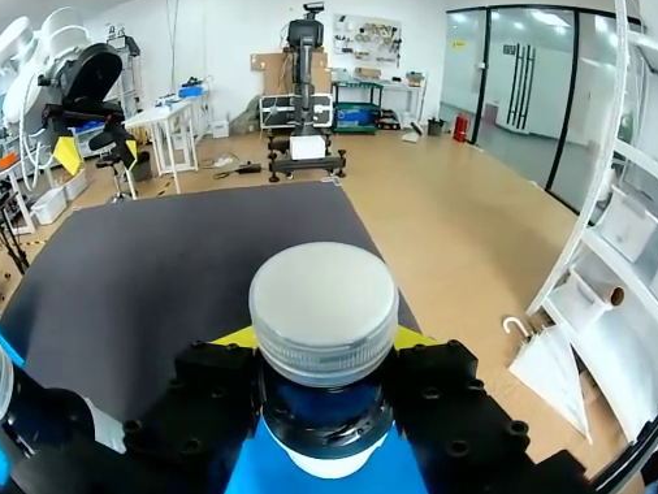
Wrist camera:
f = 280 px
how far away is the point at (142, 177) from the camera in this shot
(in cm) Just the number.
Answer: 220.1
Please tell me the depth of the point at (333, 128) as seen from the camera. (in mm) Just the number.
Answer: 3468
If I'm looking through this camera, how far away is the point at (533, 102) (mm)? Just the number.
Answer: 2300
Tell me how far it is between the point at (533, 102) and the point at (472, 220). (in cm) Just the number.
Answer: 209.6
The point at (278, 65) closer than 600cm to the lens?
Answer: yes
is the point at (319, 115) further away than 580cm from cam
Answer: no
